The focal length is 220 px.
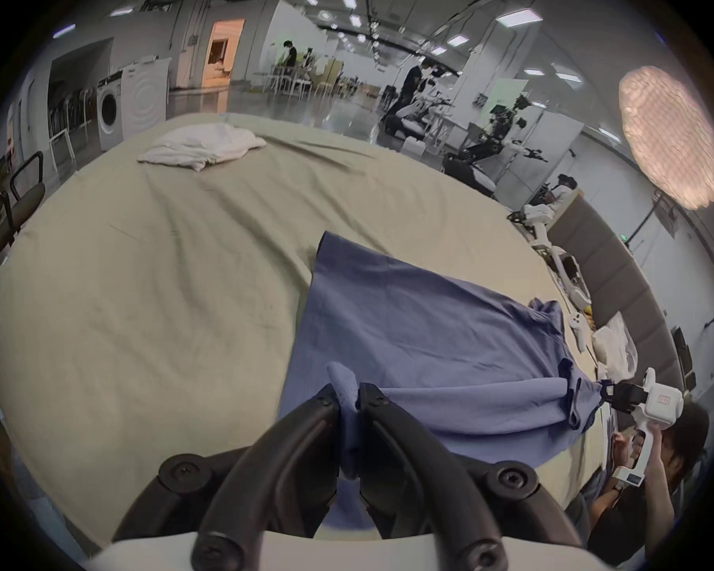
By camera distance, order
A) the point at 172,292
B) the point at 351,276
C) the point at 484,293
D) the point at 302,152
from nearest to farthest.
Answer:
1. the point at 172,292
2. the point at 351,276
3. the point at 484,293
4. the point at 302,152

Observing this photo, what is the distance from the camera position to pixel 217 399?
15.0 centimetres

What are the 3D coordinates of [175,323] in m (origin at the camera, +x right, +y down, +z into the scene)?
(-0.180, 0.036, 0.172)

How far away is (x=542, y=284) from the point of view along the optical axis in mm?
540

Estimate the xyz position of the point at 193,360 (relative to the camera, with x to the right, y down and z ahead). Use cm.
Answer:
(-15.0, 6.7, 16.0)

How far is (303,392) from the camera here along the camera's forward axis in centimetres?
17.9

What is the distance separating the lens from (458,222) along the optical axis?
53.1cm

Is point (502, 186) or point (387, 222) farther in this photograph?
point (502, 186)

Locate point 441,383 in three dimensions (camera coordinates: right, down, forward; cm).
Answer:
(9.8, 11.3, 23.1)

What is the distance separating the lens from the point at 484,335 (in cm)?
30.6

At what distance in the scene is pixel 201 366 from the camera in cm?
16.0

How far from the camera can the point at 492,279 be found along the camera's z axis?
0.421 m

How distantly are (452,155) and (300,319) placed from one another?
2.886 meters

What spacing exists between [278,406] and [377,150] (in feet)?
2.714

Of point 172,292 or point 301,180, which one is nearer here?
point 172,292

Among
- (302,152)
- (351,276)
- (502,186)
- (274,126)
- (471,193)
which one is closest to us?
(351,276)

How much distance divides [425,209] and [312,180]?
26.8 cm

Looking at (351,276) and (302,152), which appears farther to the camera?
(302,152)

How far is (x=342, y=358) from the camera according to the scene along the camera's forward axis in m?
0.209

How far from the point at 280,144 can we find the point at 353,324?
533 millimetres

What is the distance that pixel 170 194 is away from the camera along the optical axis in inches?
10.58

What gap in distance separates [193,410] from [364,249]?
0.854 feet

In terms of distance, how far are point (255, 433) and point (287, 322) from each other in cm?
11.2
